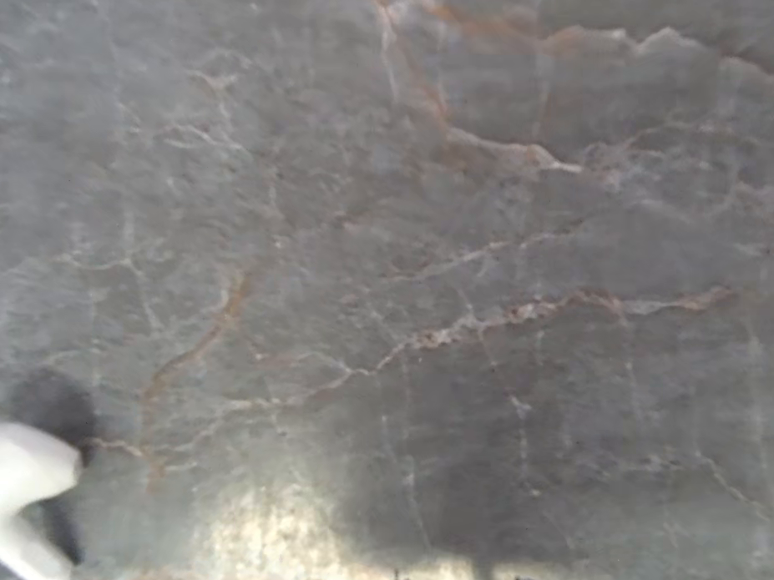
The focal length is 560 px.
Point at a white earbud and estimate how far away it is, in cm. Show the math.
Pixel: (23, 468)
Edges: (12, 571), (24, 426)
Size in pixels = √((24 - 12)² + (571 - 426)²) = 145 px
Real size ≈ 2.5 cm
Distance = focal length × real size / size in pixels = 560 × 2.5 / 145 = 9.7 cm
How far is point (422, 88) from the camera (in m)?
0.097
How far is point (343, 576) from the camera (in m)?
0.111
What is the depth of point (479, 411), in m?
0.106
